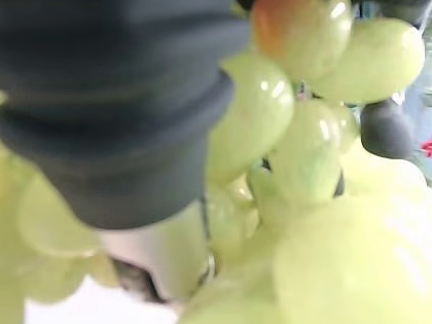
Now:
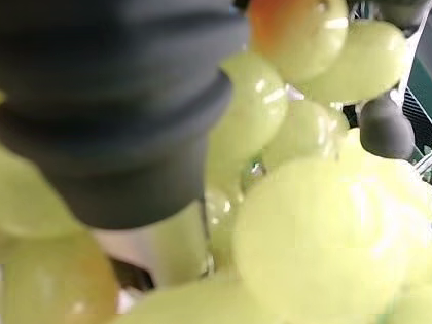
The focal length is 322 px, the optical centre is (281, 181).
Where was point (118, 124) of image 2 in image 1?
on the gripper
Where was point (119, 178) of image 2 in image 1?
on the gripper
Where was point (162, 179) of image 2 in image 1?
on the gripper
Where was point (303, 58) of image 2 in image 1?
moved
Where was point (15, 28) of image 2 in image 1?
on the gripper
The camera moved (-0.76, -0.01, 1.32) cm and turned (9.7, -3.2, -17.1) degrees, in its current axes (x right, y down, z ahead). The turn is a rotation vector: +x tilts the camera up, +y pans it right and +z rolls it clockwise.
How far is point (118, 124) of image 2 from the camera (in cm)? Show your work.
In image 1: it moves with the camera, so can't triangulate
Estimated depth: about 4.6 cm
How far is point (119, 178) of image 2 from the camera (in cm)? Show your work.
In image 1: it moves with the camera, so can't triangulate
Estimated depth: about 5.1 cm
